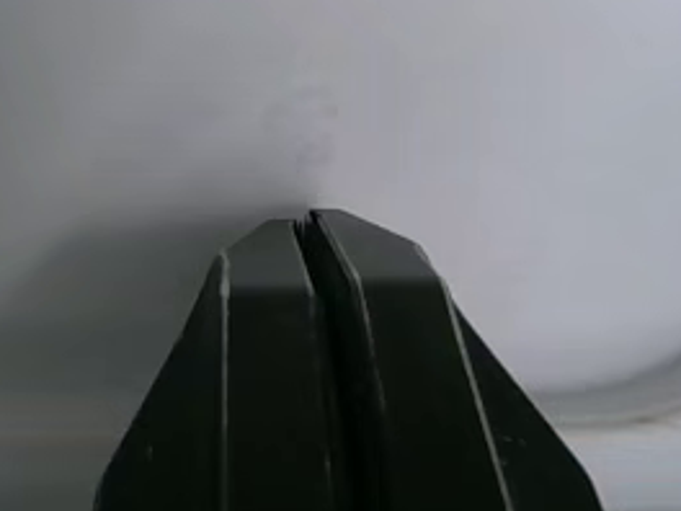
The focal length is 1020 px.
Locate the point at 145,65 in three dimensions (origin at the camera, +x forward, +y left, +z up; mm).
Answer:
(94, 18, 18)

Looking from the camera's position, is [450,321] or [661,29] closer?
[450,321]

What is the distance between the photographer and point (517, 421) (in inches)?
2.68

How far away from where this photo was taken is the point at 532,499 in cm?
6.4

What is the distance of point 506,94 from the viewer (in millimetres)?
109

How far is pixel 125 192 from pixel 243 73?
0.64 inches

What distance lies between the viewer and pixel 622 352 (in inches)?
4.58

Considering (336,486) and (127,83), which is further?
(127,83)

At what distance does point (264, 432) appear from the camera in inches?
2.50

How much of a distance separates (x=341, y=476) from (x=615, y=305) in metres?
0.060

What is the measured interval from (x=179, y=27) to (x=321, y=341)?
39 mm

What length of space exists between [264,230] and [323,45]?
24 mm

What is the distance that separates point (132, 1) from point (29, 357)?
0.113 feet

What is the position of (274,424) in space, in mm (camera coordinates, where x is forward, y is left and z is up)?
(64, 4, -10)

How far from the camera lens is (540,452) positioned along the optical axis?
67 mm

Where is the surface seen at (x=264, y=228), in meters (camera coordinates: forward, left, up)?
(0.087, 0.007, 0.002)

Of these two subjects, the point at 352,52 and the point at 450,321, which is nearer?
the point at 450,321

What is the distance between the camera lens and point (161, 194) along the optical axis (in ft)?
0.316

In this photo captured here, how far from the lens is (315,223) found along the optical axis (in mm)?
87

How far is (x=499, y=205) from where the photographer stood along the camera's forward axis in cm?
11.0
